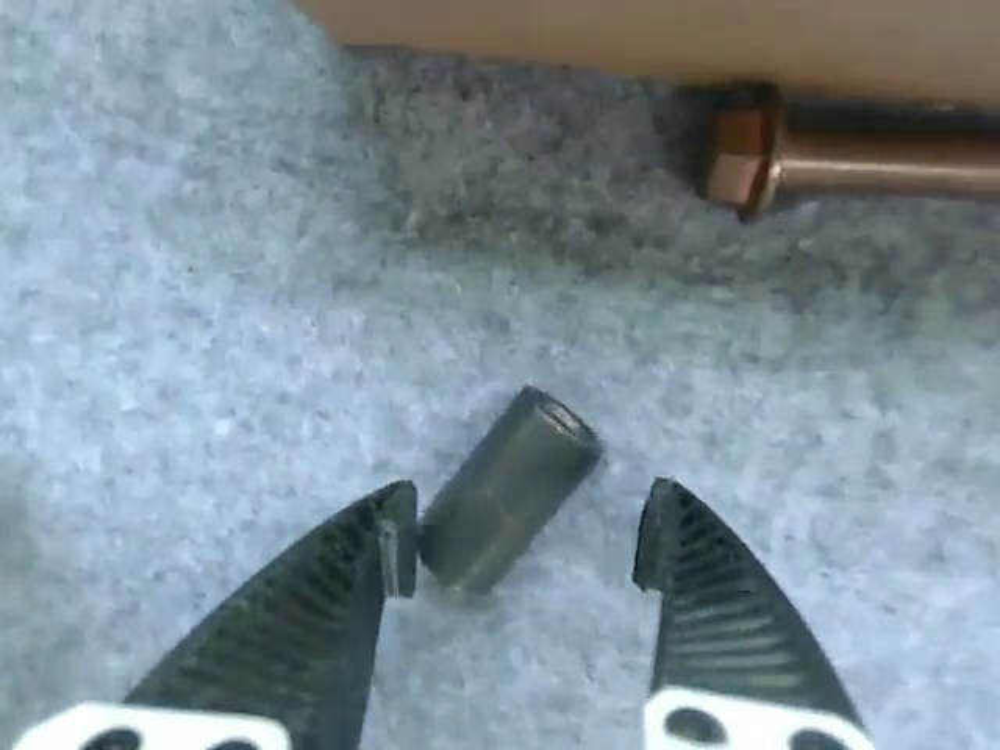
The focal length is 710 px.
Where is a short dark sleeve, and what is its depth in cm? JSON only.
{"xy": [508, 492], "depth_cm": 12.8}
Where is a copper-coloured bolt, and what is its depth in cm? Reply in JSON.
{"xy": [844, 157], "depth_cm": 11.8}
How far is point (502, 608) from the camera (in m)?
0.146
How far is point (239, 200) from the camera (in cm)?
15.2
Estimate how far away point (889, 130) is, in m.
0.118
